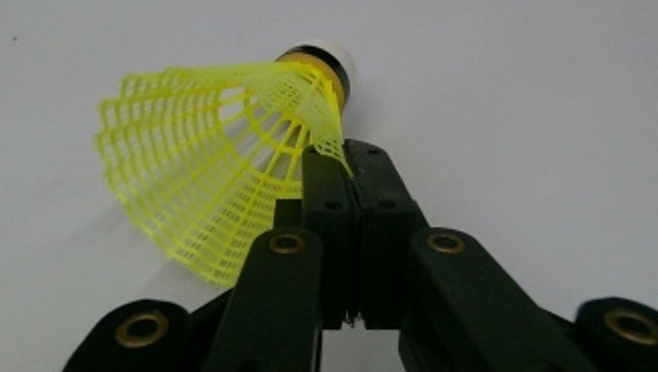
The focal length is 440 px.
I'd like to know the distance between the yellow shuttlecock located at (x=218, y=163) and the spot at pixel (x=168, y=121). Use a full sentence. Measured in 3D, the distance from the yellow shuttlecock located at (x=218, y=163) to the spot at pixel (x=168, y=121) is 1.9 centimeters.
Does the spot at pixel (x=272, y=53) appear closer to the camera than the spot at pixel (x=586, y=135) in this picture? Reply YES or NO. NO
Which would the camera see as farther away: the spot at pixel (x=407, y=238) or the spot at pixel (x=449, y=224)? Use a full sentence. As for the spot at pixel (x=407, y=238) and the spot at pixel (x=449, y=224), the farther away is the spot at pixel (x=449, y=224).
